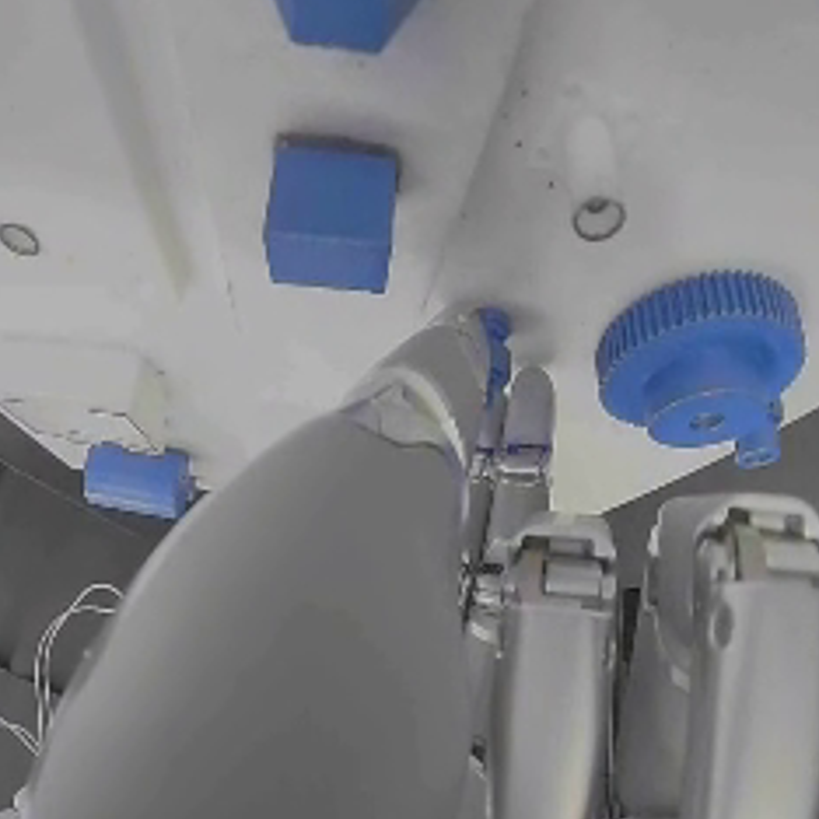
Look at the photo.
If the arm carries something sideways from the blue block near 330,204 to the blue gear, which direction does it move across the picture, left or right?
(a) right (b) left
a
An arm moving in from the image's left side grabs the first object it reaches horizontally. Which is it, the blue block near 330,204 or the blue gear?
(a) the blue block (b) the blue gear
a
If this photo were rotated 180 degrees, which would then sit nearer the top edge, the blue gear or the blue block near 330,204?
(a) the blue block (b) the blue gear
b
